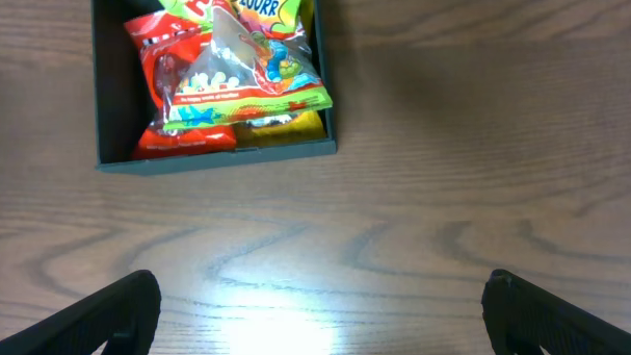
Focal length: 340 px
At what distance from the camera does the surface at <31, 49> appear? 0.374 m
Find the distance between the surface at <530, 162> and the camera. 0.326 m
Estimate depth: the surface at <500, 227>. 0.324 m
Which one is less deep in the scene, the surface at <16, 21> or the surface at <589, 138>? The surface at <589, 138>
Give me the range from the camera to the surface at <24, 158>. 0.366 m
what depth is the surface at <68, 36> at 0.371 m
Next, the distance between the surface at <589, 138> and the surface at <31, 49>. 0.596 m
